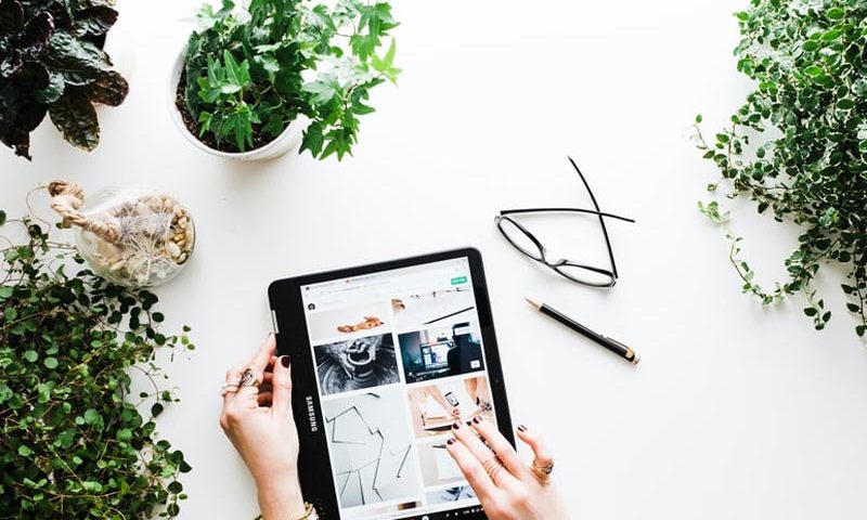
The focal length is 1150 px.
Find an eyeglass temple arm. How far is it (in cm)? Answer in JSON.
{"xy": [565, 210], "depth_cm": 118.7}
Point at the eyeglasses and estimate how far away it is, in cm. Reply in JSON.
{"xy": [561, 264], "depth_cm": 117.4}
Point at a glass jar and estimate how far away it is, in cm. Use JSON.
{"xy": [128, 232], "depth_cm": 112.5}
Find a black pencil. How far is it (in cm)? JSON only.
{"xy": [587, 333], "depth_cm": 116.8}
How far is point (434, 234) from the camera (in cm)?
118.6
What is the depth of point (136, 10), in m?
1.187
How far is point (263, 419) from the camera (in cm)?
114.4
